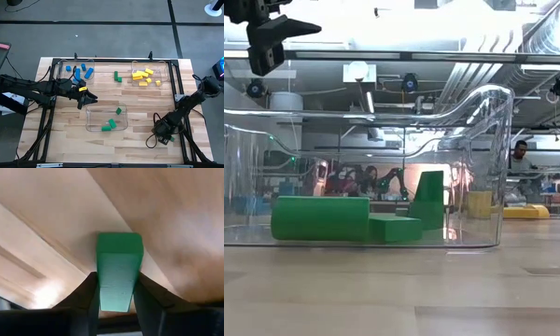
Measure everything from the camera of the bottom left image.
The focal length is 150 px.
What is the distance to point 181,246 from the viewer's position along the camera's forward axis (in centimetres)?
9.4

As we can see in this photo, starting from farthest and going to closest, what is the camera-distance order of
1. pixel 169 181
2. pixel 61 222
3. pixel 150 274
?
pixel 150 274, pixel 61 222, pixel 169 181

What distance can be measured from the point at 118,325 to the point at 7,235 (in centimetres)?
14.2

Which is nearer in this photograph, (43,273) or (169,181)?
(169,181)

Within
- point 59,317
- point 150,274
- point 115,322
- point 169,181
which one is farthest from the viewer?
point 115,322

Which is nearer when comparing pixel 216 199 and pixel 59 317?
pixel 59 317

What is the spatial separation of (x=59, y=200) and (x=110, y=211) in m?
0.028

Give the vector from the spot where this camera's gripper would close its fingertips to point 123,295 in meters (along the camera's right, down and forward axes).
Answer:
(0.004, 0.011, -0.004)

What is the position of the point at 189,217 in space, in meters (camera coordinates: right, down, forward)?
(0.039, -0.018, 0.080)

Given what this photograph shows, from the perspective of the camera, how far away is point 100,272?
0.090 metres

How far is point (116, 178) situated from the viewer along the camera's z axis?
6.9 centimetres

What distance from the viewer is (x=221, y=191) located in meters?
0.069

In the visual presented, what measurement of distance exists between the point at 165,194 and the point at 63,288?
0.122 m

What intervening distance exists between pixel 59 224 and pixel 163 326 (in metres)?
0.077

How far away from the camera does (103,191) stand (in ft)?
0.242

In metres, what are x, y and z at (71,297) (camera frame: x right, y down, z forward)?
(-0.018, 0.020, 0.068)

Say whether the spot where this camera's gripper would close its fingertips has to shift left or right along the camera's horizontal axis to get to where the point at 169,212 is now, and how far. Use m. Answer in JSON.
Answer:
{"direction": "right", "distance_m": 0.025}

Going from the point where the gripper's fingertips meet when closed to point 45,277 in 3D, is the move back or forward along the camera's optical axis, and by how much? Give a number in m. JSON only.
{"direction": "forward", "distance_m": 0.027}

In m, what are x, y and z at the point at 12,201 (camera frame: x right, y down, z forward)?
(-0.057, -0.029, 0.083)

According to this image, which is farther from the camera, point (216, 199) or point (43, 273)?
point (43, 273)

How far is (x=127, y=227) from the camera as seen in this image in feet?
0.287

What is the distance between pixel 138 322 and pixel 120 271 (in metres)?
0.102

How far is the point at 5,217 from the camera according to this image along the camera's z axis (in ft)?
0.299

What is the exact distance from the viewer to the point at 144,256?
10.4 cm

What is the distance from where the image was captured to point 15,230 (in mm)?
99

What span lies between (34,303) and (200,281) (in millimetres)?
179

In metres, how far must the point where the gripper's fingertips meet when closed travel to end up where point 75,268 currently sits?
0.036
